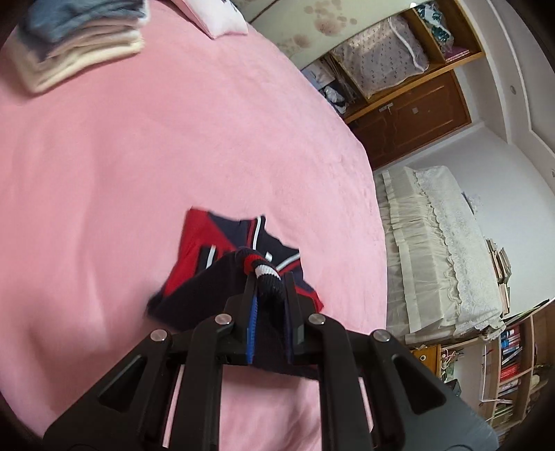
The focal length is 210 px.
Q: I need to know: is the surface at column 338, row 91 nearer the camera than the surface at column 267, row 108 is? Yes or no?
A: No.
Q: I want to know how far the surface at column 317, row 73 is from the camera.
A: ~2042mm.
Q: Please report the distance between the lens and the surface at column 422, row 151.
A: ~2338mm.
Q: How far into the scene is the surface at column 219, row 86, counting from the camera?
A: ~509mm.
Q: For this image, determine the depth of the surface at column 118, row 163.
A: ~259mm.
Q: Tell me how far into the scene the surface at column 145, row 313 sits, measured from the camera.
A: ~230mm.
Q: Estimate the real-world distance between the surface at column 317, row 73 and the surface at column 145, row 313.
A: ~2740mm.
